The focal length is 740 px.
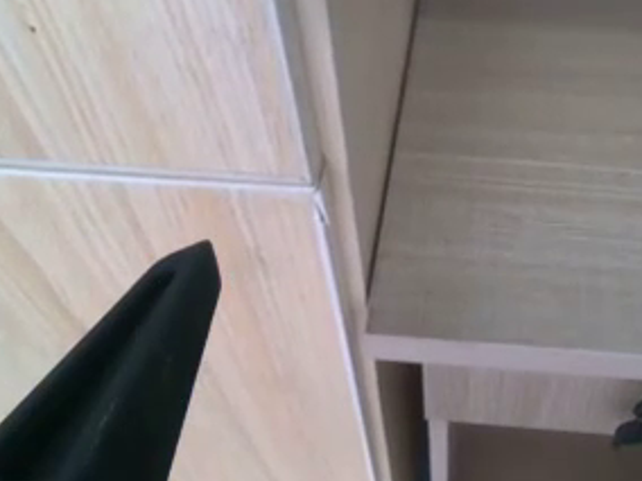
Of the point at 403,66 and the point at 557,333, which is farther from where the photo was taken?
the point at 403,66

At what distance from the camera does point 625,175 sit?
1.461 ft

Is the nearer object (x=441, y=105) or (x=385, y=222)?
(x=385, y=222)

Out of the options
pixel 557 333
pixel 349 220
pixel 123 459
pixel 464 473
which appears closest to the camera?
pixel 123 459

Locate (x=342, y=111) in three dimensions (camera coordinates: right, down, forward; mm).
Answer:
(10, -52, 308)

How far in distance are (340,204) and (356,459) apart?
0.972 ft

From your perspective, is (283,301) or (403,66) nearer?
(283,301)

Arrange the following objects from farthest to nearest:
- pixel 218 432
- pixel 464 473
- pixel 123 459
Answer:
pixel 464 473
pixel 218 432
pixel 123 459

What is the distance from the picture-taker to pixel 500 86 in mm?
503

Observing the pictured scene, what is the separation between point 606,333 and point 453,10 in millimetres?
288

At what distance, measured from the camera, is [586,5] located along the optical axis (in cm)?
54.8

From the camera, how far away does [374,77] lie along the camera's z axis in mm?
389

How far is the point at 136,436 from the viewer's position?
10.1cm

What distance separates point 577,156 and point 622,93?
0.069 m

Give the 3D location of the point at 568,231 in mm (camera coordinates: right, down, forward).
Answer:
(147, -5, 425)

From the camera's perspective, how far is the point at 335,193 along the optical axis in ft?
1.119

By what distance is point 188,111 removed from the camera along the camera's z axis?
292 mm

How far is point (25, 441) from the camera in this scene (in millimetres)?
93

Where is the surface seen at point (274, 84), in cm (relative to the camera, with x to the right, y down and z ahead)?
(-1.5, -5.4, 27.2)

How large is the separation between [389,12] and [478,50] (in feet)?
0.392

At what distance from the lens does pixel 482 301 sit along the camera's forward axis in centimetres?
40.3

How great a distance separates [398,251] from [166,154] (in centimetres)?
16.2

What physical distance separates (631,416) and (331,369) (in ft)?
0.659
